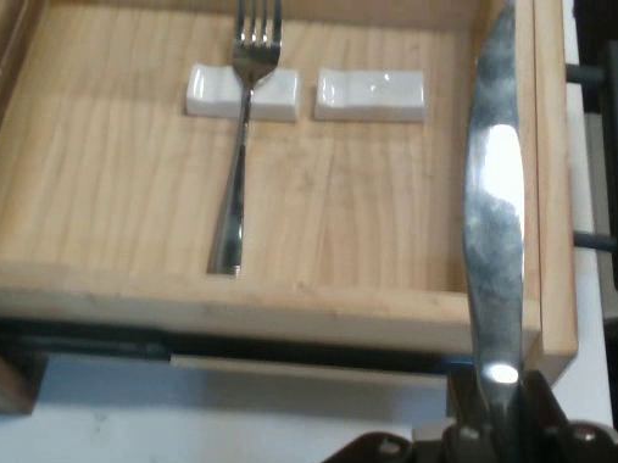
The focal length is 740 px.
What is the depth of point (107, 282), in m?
0.360
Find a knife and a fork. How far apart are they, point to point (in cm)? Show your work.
Knife: pixel (494, 189), depth ≈ 17.7 cm
Fork: pixel (256, 54), depth ≈ 50.7 cm
Difference across the image ≈ 17.3 cm
Depth difference = 50.7 - 17.7 = 33.0 cm
Total distance = sqrt(difference across the image^2 + depth difference^2) = sqrt(17.3^2 + 33.0^2) = 37.3 cm
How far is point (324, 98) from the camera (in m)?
0.503
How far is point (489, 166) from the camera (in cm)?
17.8
